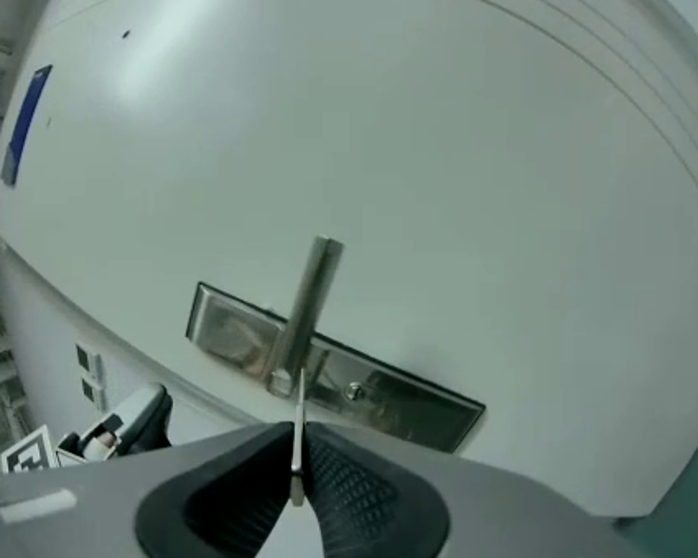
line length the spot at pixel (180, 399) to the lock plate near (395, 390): 37.1 cm
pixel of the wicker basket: Not visible
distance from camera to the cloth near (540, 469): Not found
